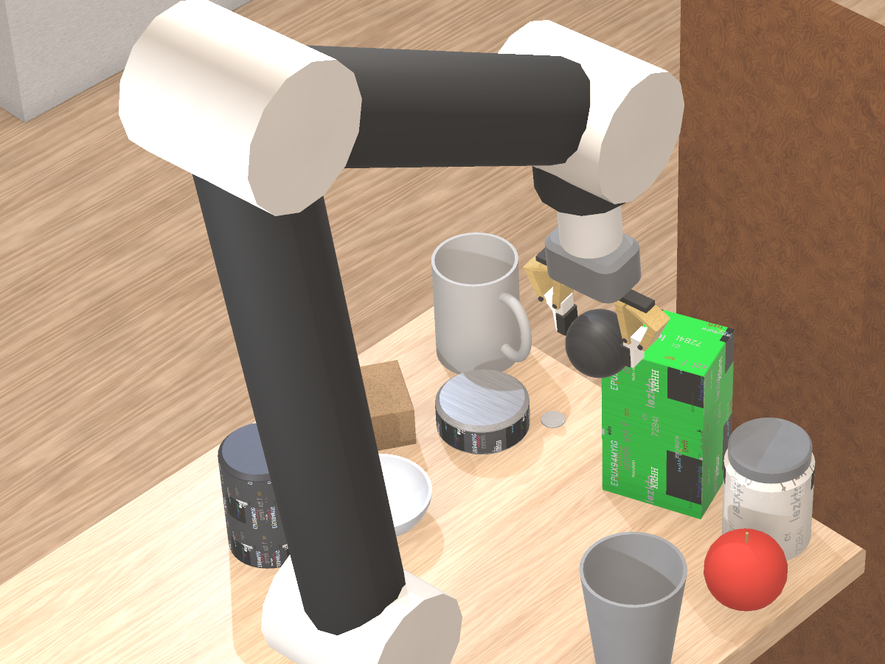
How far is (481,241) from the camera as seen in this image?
8.544 ft

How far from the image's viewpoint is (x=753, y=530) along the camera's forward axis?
235.3 cm

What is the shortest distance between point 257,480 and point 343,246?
1631mm

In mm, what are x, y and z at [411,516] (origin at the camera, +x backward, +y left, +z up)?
(-2460, 27, -161)

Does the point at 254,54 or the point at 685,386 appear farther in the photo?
the point at 685,386

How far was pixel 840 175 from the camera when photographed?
2728mm

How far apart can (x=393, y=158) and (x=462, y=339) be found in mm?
683

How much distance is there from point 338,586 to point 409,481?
39.0cm

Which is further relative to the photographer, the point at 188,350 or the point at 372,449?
the point at 188,350

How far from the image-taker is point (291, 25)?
4.408m

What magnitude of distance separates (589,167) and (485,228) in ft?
6.266

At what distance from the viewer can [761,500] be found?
235.2 cm

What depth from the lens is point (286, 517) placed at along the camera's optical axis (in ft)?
6.771

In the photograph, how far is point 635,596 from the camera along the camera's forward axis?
2314 millimetres

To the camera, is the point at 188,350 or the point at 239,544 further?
the point at 188,350

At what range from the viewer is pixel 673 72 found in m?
4.265

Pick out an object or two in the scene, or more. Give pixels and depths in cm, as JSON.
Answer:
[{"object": "box", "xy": [671, 418], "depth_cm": 239.2}, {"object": "cup", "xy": [633, 597], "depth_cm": 231.5}]

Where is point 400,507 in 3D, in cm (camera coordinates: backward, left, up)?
(-247.2, 3.7, -15.4)
